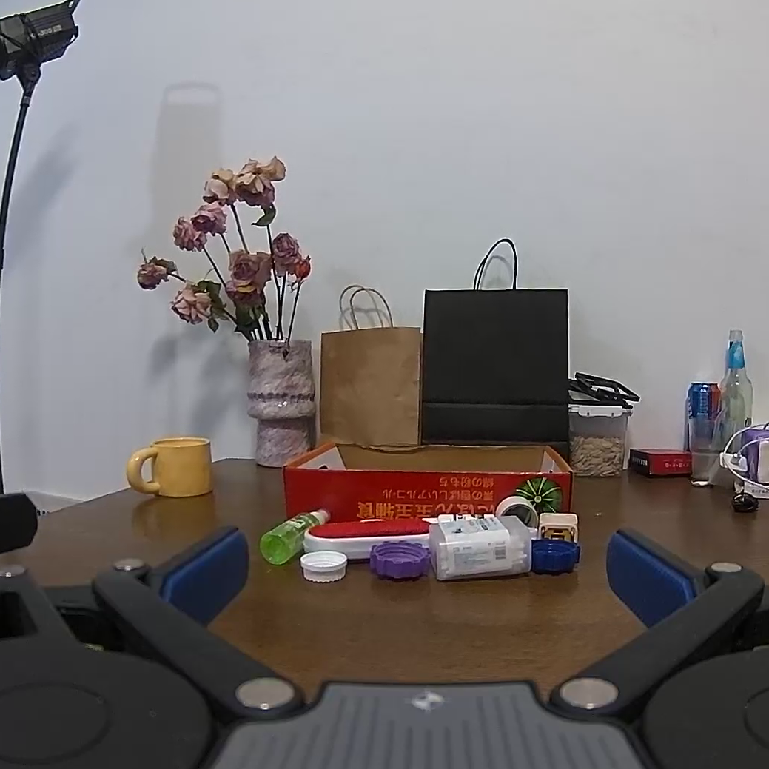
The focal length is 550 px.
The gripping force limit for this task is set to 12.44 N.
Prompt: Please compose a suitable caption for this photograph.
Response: A robotic gripper faces a table holding assorted small items, a box, paper bags and a vase of flowers.

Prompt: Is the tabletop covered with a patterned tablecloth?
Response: No, it is bare.

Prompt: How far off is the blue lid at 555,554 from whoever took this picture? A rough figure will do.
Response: The depth is 47 cm.

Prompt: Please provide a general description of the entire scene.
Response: A dark brown table stands against a pale wall, with a vase of flowers, a yellow mug, two paper bags and several containers arranged on it. An open cardboard box sits near the centre, with an assortment of small items placed in front of it. Parts of a gripper with blue pads are visible along the lower portion of the view.

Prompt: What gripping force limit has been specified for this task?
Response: The specified gripping force limit is 12.44 N.

